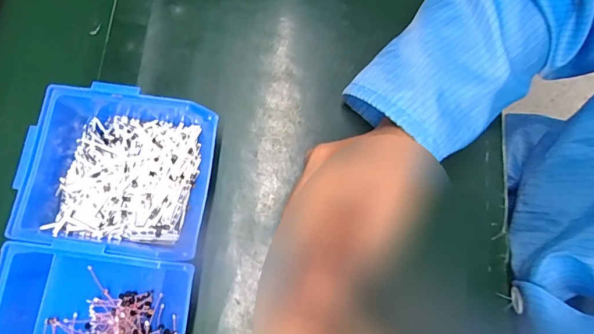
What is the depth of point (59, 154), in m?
0.300
